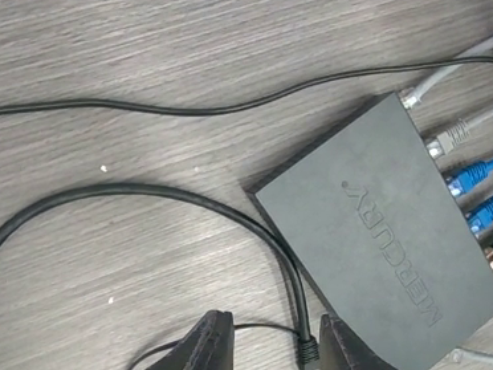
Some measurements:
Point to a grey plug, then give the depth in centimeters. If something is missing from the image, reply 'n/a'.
(444, 139), 31.3 cm
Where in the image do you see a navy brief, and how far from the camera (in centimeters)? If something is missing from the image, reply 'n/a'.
n/a
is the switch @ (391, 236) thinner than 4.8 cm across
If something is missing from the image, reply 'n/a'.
no
